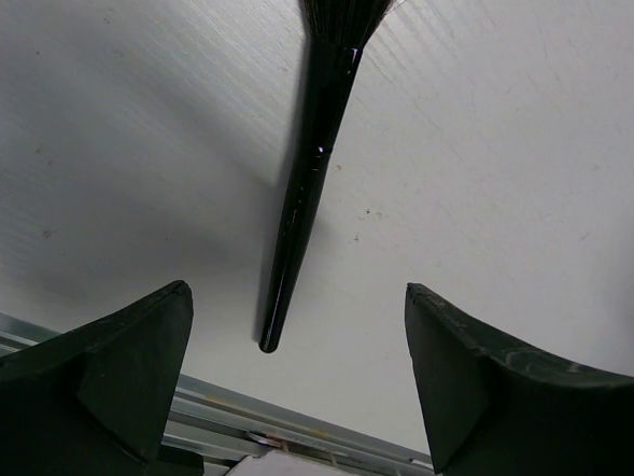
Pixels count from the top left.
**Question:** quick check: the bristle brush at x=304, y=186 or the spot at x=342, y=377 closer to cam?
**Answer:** The bristle brush at x=304, y=186, by the look of it.

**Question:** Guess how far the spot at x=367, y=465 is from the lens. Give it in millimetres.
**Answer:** Around 353 millimetres.

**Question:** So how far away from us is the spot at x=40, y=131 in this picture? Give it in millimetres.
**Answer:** Its depth is about 143 millimetres.

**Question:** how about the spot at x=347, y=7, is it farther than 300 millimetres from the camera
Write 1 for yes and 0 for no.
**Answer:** 0

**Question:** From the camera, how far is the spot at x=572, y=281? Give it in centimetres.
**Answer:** Approximately 27.6 centimetres.

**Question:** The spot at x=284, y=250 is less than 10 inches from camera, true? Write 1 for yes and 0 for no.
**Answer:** 1

